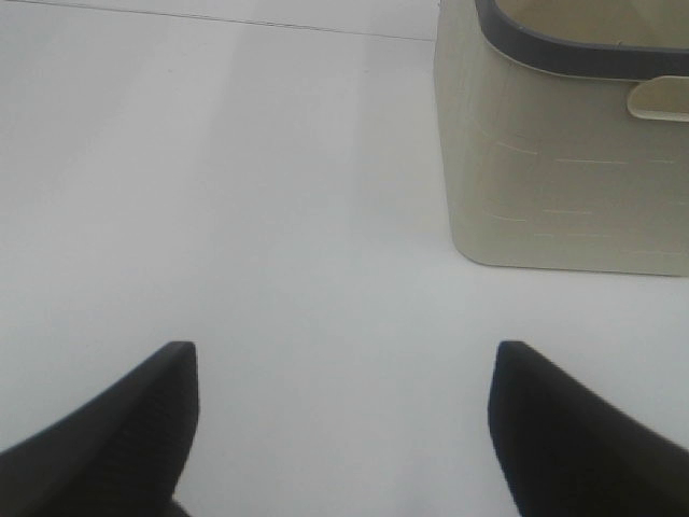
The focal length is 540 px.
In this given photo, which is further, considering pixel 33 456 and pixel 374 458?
pixel 374 458

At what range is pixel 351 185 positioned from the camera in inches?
20.17

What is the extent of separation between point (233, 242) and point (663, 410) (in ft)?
1.135

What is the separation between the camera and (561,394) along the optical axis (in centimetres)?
9.3

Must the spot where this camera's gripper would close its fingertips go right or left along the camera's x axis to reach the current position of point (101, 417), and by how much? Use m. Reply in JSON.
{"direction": "left", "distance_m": 0.038}

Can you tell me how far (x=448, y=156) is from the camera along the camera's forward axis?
1.619ft

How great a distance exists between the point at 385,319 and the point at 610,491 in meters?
0.344

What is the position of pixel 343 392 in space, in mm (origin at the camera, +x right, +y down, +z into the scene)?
(0, 107, 377)

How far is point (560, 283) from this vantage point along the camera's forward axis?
1.450ft

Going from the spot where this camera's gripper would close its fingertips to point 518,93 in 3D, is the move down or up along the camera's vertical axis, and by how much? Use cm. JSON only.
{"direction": "up", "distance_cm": 11.8}

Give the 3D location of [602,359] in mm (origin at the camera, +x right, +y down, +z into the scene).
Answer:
(188, 87, 397)

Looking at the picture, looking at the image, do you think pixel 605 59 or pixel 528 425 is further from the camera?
pixel 605 59

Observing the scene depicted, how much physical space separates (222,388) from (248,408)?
0.081 ft

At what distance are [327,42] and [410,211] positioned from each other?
30.1 centimetres

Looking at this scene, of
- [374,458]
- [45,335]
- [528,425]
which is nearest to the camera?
[528,425]

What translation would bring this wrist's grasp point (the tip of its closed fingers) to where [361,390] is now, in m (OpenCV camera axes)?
(0.011, 0.074, 0.258)

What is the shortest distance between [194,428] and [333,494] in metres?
0.246

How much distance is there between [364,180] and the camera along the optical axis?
1.697 ft

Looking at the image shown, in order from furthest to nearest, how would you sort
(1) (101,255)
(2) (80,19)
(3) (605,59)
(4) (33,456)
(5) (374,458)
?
(2) (80,19), (1) (101,255), (5) (374,458), (3) (605,59), (4) (33,456)

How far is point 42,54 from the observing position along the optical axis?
642 mm

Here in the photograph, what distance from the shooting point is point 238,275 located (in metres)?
0.440

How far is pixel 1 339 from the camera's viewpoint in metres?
0.398

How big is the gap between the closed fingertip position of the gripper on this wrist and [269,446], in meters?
0.258

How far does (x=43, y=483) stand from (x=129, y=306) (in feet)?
1.235

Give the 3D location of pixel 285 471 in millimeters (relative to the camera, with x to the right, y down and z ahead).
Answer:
(-37, 146, 343)

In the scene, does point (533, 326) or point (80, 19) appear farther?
point (80, 19)

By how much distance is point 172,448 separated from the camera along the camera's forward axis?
10.3 cm
